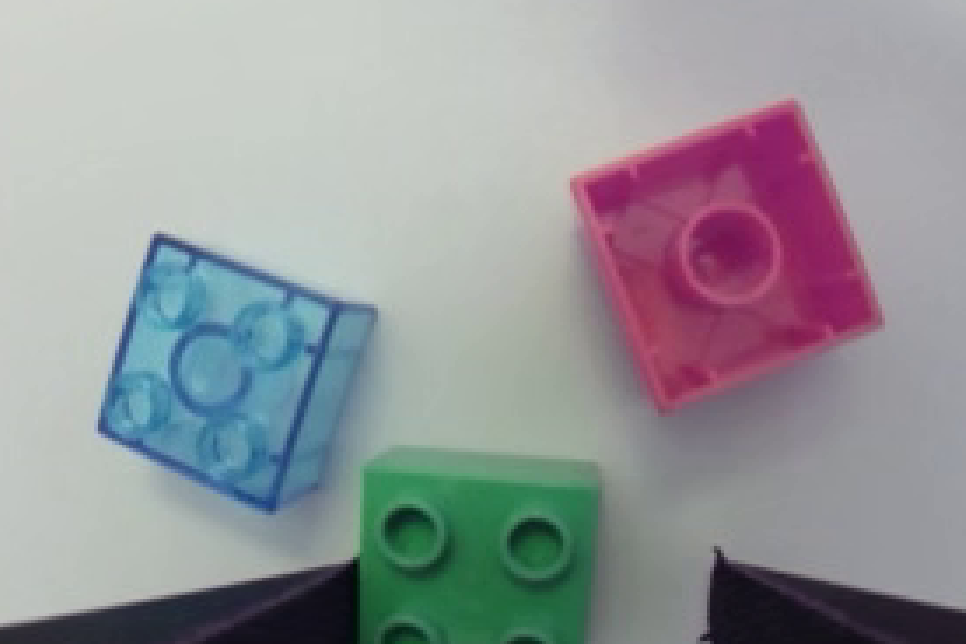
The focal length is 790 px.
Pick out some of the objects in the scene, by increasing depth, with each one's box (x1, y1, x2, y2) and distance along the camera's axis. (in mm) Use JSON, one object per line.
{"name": "pink toy brick", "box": [574, 102, 882, 413], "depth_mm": 100}
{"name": "translucent blue toy brick", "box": [98, 234, 378, 511], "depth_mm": 103}

